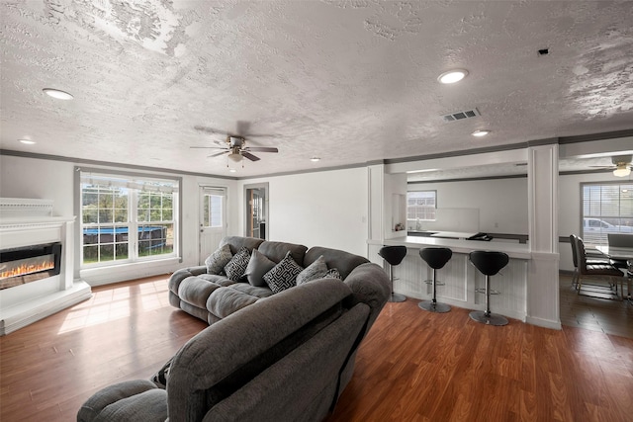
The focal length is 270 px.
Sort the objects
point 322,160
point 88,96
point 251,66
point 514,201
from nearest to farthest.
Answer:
point 251,66
point 88,96
point 322,160
point 514,201

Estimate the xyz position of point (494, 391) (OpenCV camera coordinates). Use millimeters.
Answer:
(1443, 1471, 2189)

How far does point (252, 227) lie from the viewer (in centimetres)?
780

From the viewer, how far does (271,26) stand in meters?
1.35

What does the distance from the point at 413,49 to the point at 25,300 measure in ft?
18.0

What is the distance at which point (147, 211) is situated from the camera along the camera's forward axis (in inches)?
234

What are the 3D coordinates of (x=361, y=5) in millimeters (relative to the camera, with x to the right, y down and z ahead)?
(203, -929, 1217)

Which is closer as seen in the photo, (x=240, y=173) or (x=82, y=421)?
(x=82, y=421)

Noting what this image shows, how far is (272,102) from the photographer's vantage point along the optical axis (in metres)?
2.31

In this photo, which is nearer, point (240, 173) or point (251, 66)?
point (251, 66)

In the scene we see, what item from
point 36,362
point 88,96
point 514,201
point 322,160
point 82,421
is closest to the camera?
point 82,421

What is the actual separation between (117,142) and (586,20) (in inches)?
185

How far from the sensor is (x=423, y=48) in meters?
1.54

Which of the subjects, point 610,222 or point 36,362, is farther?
point 610,222

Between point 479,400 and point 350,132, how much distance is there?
2.81m

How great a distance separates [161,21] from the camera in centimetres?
131

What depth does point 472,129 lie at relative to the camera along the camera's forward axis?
309 cm

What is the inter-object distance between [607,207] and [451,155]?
4.44 metres

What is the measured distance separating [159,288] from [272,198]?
10.1 ft

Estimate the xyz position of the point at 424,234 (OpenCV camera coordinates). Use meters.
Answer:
(2.85, 0.62, 7.08)

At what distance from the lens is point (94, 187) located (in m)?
5.16

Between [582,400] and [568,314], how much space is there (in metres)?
2.24

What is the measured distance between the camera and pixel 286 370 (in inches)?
43.3
